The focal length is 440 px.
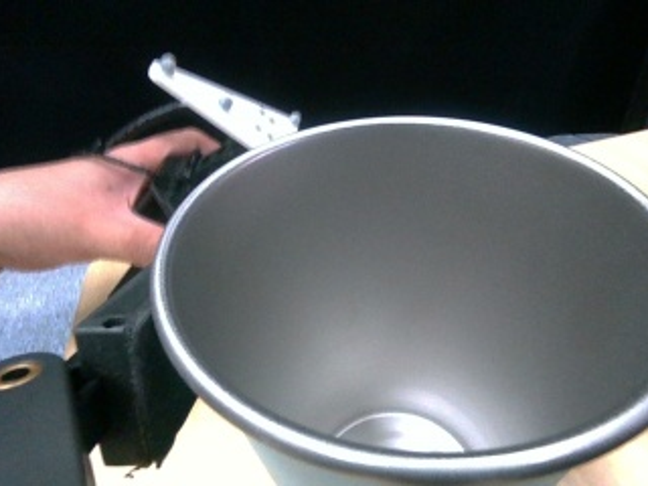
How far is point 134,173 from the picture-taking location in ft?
0.795

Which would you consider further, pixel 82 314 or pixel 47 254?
pixel 82 314

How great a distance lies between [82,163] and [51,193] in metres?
0.023

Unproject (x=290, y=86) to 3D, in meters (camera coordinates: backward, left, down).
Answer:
(-1.033, 0.076, -0.366)

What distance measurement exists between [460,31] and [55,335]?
4.276 feet

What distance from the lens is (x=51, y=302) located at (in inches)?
50.99

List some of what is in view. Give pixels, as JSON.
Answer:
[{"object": "cup", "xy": [434, 294]}]

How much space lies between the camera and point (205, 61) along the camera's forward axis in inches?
36.75

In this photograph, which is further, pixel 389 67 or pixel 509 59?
pixel 509 59

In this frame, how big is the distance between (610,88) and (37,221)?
1557 mm

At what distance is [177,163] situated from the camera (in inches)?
9.08

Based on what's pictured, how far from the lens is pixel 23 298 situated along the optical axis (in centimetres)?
132.6

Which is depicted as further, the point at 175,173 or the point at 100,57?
the point at 100,57

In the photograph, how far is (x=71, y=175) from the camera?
23.6 cm

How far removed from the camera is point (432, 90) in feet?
3.780

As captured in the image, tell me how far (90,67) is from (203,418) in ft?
2.599

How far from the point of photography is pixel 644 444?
197mm

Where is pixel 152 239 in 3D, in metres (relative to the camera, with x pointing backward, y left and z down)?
(-0.228, 0.086, -0.002)
